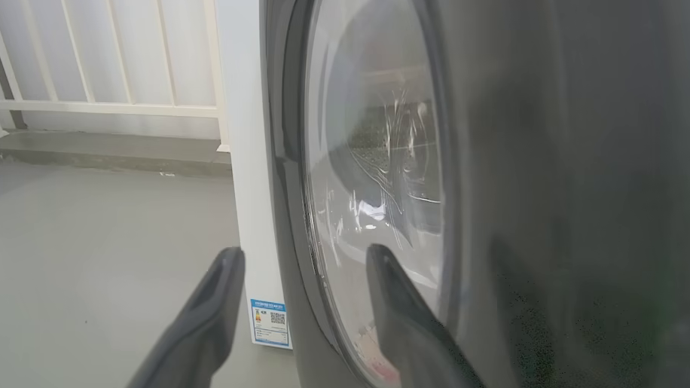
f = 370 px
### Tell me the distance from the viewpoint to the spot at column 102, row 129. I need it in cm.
Approximately 132.7 cm.

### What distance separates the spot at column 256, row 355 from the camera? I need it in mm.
Close to 675 mm.

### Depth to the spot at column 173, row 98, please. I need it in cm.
About 122.2 cm from the camera.

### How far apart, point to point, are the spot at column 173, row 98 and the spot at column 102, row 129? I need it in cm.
Roughly 37.0 cm in a straight line.

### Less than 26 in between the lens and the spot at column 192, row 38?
Nope

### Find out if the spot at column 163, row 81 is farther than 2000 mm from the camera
Nope

